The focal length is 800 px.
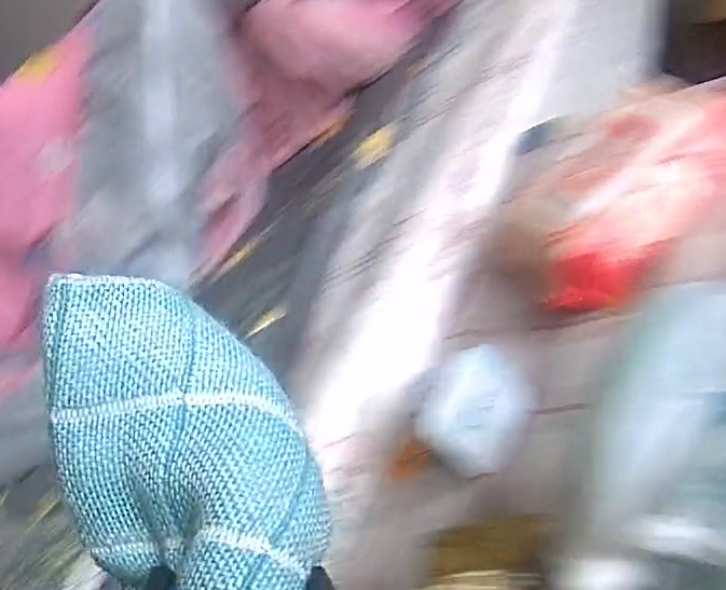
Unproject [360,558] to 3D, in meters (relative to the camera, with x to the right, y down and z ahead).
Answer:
(0.001, 0.180, 0.534)

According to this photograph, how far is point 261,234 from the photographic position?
111.9 cm

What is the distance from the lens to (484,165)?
76.5 cm

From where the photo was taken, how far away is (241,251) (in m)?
1.141

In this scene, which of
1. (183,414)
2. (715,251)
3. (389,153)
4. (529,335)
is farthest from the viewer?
(389,153)

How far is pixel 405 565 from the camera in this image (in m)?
0.504

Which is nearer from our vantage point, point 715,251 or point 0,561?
point 715,251

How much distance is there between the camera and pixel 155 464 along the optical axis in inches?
5.46

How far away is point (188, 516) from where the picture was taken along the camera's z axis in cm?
13.3

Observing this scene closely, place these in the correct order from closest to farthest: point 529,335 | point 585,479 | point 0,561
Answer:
point 585,479 → point 529,335 → point 0,561

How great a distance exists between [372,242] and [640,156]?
1.056 feet

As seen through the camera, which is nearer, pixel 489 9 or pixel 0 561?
pixel 0 561

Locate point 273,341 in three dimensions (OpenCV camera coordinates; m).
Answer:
(-0.089, 0.046, 0.803)

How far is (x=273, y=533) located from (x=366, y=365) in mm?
487

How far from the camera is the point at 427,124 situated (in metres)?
0.912

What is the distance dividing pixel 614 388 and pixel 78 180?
3.022ft

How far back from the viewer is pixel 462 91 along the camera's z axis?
0.908 meters

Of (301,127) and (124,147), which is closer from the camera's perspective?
(124,147)

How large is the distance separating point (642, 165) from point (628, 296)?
91 mm

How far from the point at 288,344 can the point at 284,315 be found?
0.192 feet

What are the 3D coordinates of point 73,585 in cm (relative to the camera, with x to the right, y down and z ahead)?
(-26.7, 26.9, 68.3)

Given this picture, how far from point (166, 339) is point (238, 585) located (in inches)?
2.06

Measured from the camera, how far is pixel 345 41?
3.739ft
